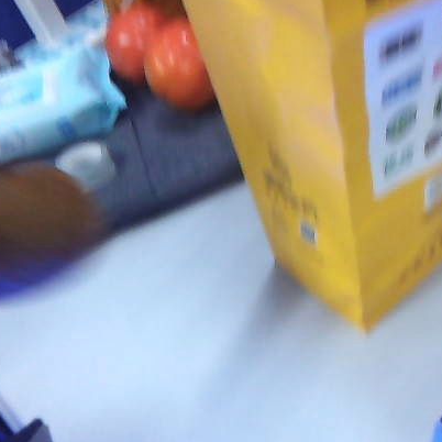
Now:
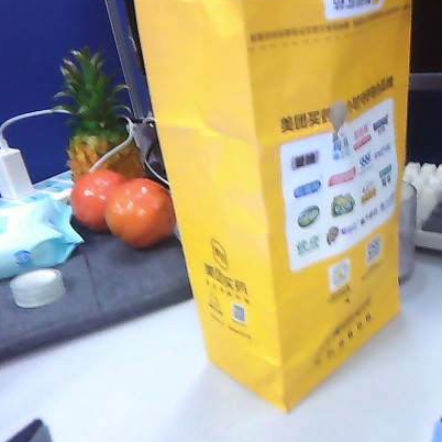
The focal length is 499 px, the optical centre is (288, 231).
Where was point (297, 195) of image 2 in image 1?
[386, 97]
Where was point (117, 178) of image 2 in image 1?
[153, 17]
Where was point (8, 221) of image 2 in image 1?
[43, 81]
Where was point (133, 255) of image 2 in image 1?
[184, 120]
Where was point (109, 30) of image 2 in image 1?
out of view
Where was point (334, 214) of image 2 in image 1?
[438, 113]
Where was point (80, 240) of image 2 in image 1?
[123, 102]
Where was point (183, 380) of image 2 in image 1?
[249, 283]
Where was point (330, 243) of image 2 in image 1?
[429, 152]
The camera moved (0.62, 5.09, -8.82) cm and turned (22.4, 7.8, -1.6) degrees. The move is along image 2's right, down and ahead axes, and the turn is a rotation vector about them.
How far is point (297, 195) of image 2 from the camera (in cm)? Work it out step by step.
Same point in image 1: (386, 97)
Lens distortion: small
With the camera's turn undone = (386, 97) rotated by (-22.4, -7.8, 1.6) degrees = (315, 298)
Disparity in y = 298 - 195 = 103 px
Pixels from centre = 298 - 231 = 67 px
Depth = (focal length * move down - pixels from centre * move ahead) / disparity = (499 * 5.09 - 67 * (-8.82)) / 103 = (2539.91 - (-590.94)) / 103 = 3130.85 / 103 = 30.4 cm
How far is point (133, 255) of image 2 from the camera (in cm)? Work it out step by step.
Same point in image 1: (184, 120)
Lens distortion: small
With the camera's turn undone = (184, 120) rotated by (-22.4, -7.8, 1.6) degrees = (112, 314)
Disparity in y = 314 - 255 = 59 px
Pixels from centre = 314 - 231 = 83 px
Depth = (focal length * move down - pixels from centre * move ahead) / disparity = (499 * 5.09 - 83 * (-8.82)) / 59 = (2539.91 - (-732.06)) / 59 = 3271.97 / 59 = 55.5 cm
